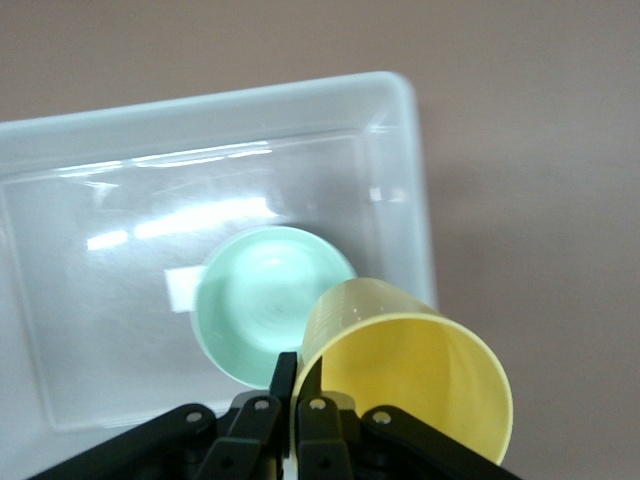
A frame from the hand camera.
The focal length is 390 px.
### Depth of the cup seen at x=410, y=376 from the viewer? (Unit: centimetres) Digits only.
19.9

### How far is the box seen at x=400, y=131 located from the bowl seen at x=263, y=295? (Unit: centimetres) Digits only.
17.4

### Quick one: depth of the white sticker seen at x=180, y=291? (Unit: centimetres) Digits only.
32.0

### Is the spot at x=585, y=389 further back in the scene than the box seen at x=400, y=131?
Yes

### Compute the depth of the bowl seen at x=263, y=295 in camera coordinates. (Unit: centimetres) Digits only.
32.3

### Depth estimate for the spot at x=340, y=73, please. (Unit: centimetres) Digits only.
30.8

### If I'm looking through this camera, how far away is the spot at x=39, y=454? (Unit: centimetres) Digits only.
30.5

